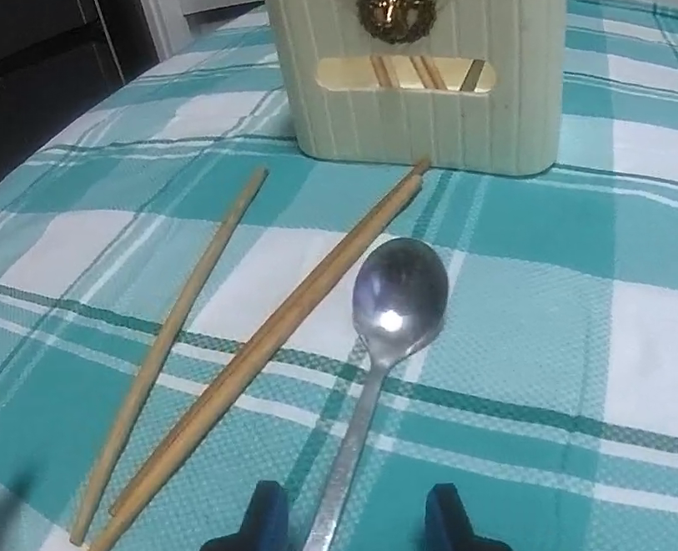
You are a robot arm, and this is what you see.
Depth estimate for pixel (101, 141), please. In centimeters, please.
42.7 centimeters

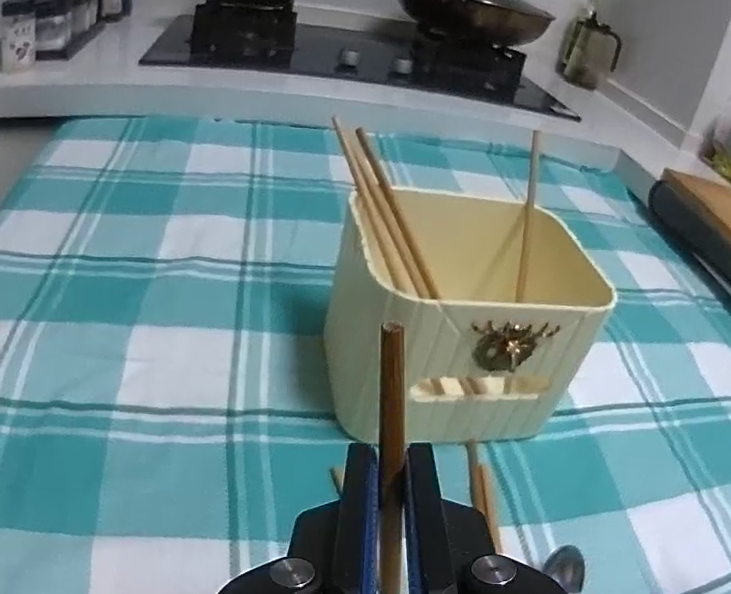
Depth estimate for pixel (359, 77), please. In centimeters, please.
83.3 centimeters

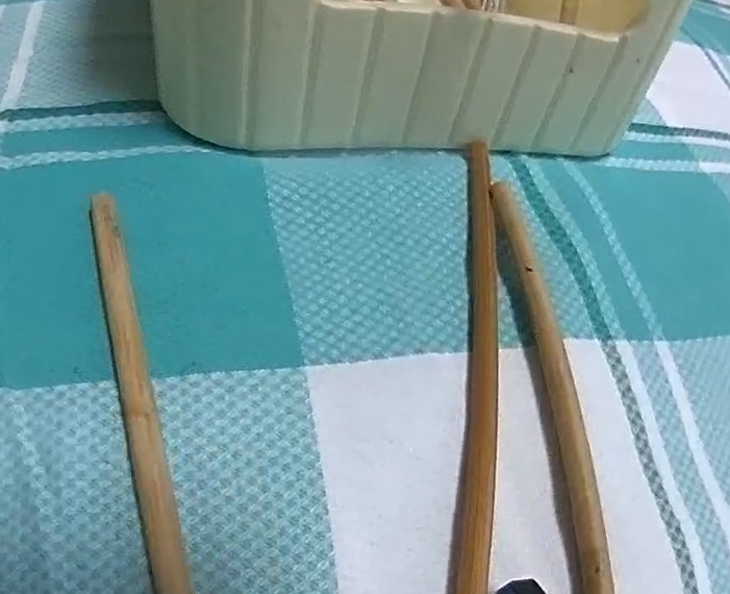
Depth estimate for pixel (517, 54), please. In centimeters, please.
16.7 centimeters

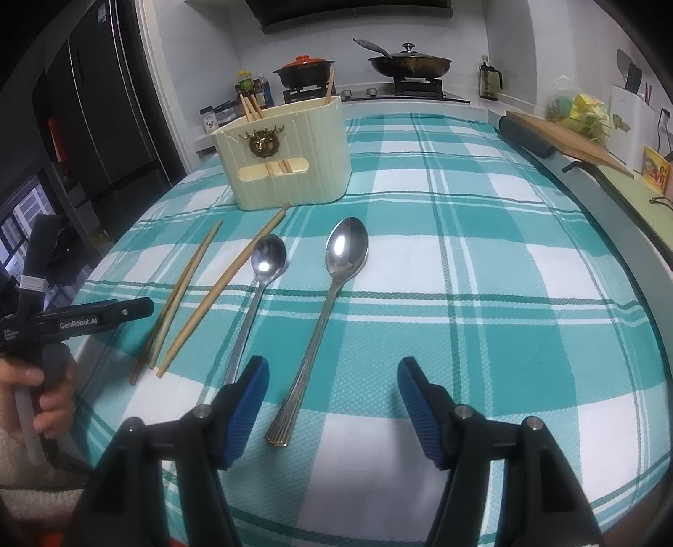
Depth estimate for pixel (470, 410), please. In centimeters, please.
7.4 centimeters

